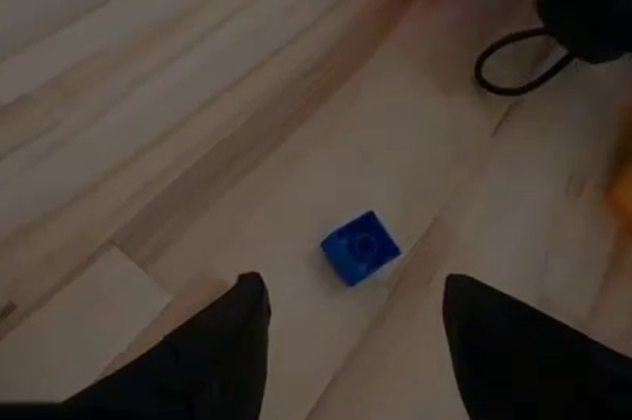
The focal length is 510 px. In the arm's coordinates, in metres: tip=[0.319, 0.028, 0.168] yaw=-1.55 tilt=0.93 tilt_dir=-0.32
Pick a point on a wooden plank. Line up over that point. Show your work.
Wooden plank: at (46, 362)
Going straight down, the gripper lands at: (193, 409)
Gap right in the picture ≈ -0.069 m
Gap up in the picture ≈ 0.016 m
Picture right, in the arm's axes = (cos(yaw), sin(yaw)) = (cos(-1.55), sin(-1.55)) = (0.021, -1.000)
Picture up, in the arm's axes = (-sin(yaw), cos(yaw)) = (1.000, 0.021)
Move = gap right · picture right + gap up · picture up = -0.069 · (0.021, -1.000) + 0.016 · (1.000, 0.021) = (0.015, 0.069) m
Target = tip + move = (0.319, 0.028) + (0.015, 0.069) = (0.334, 0.097) m
Distance to move = √(0.015² + 0.069²) = 0.071 m
Already lined up (within 0.02 m)? 0.071 ≥ 0.02, so no
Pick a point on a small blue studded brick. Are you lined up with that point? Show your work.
Small blue studded brick: at (361, 247)
Going straight down, the gripper lands at: (193, 409)
Gap right in the picture ≈ 0.083 m
Gap up in the picture ≈ 0.091 m
Picture right, in the arm's axes = (cos(yaw), sin(yaw)) = (cos(-1.55), sin(-1.55)) = (0.021, -1.000)
Picture up, in the arm's axes = (-sin(yaw), cos(yaw)) = (1.000, 0.021)
Move = gap right · picture right + gap up · picture up = 0.083 · (0.021, -1.000) + 0.091 · (1.000, 0.021) = (0.093, -0.081) m
Target = tip + move = (0.319, 0.028) + (0.093, -0.081) = (0.412, -0.053) m
Distance to move = √(0.093² + (-0.081)²) = 0.123 m
Lined up (within 0.02 m)? 0.123 ≥ 0.02, so no
